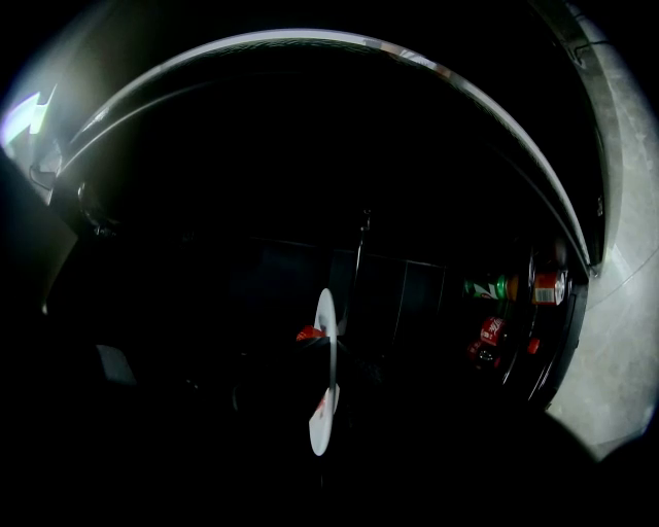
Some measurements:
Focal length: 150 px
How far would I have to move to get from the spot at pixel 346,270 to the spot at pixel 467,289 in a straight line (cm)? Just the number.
33.7

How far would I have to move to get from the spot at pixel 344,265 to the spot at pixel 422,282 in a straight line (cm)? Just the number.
20.0

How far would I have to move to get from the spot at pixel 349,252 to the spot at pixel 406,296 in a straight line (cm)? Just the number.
17.1

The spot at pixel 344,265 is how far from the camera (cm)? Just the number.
33.0

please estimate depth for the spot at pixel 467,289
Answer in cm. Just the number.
33.6

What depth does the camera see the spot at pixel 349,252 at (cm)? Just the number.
33.1

